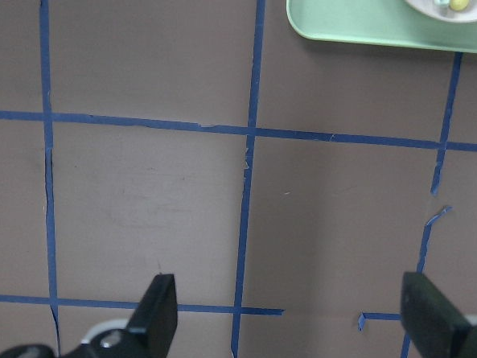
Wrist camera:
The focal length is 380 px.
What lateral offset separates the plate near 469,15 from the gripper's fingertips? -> 22.0 cm to the right, more or less.
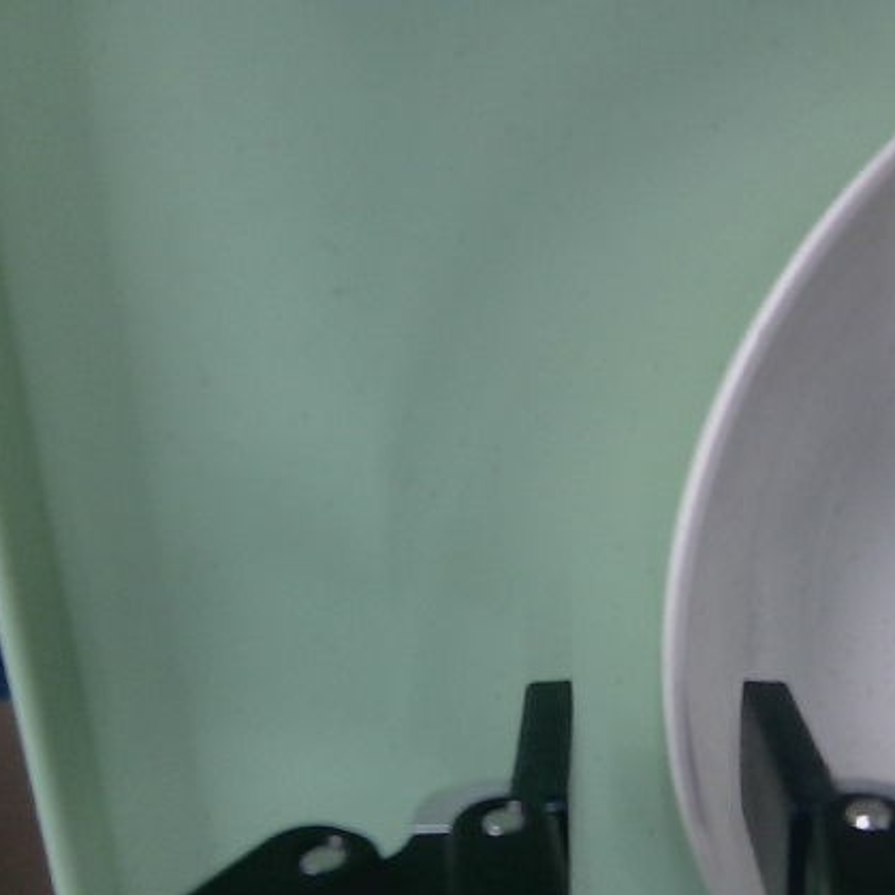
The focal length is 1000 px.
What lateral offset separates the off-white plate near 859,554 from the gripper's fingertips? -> 3.9 cm to the right, more or less.
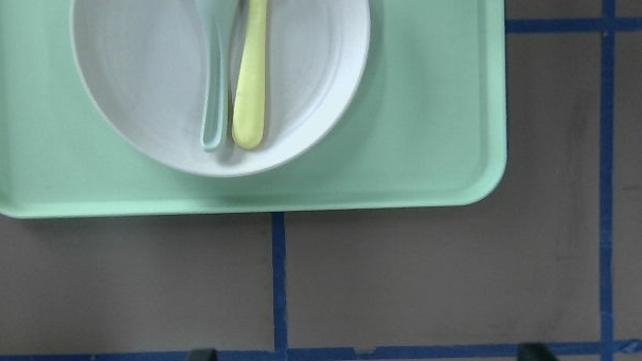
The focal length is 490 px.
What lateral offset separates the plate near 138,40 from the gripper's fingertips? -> 14.9 cm to the left, more or less.
